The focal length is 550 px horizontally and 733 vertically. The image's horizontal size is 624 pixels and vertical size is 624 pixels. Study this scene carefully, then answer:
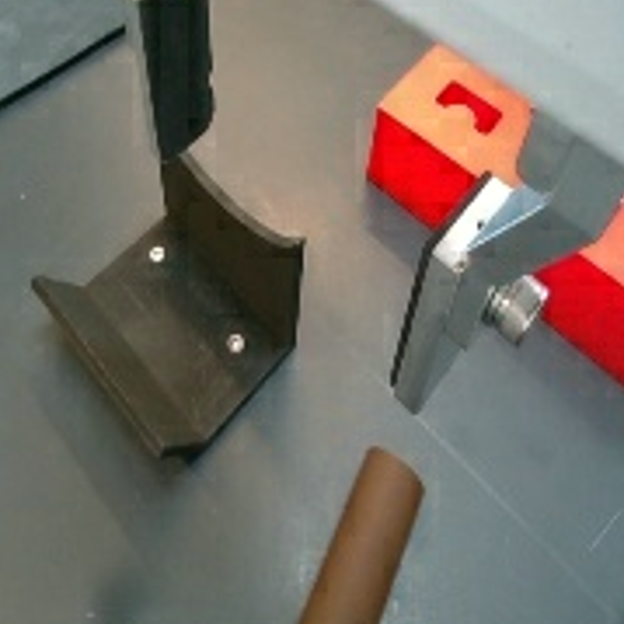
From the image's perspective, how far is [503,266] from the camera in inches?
4.09

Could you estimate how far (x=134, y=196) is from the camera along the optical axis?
15.51 inches

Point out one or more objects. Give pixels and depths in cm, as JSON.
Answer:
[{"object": "fixture", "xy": [186, 332], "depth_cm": 33.4}]

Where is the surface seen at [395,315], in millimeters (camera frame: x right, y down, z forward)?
(54, 2, 365)

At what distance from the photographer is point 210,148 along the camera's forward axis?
0.424 metres

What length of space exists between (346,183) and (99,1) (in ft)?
0.831

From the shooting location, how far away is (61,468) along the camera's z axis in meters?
0.293

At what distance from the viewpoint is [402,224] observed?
0.403 metres

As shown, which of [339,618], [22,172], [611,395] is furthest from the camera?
[22,172]

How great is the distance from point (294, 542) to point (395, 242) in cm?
18.1

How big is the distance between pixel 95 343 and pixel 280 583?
0.143 meters

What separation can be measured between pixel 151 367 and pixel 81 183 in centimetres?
14.4

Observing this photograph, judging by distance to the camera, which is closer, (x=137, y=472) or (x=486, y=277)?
(x=486, y=277)

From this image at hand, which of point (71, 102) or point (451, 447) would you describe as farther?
point (71, 102)

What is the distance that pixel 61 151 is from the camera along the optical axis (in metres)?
0.409

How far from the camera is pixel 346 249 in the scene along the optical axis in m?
0.388

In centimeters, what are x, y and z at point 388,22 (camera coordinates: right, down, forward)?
(7.0, -20.2, 52.2)

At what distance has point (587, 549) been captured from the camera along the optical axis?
0.303 metres
